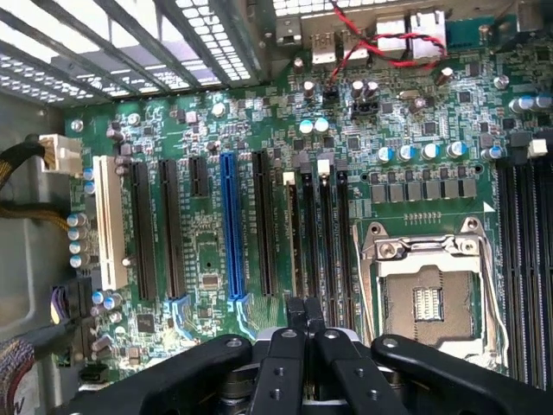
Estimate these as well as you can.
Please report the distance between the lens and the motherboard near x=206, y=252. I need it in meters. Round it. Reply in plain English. The distance between the lens and the motherboard near x=206, y=252 is 0.22 m.
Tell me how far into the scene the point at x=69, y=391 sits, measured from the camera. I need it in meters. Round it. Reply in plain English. Looking through the camera, the point at x=69, y=391 is about 0.23 m away.
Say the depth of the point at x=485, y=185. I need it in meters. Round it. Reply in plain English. From where the picture was taken, the point at x=485, y=185 is about 0.20 m away.
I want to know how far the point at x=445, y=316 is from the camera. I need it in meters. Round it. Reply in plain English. The depth of the point at x=445, y=316 is 0.20 m.
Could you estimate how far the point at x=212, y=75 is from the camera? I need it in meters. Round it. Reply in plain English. The camera sees the point at x=212, y=75 at a depth of 0.20 m.
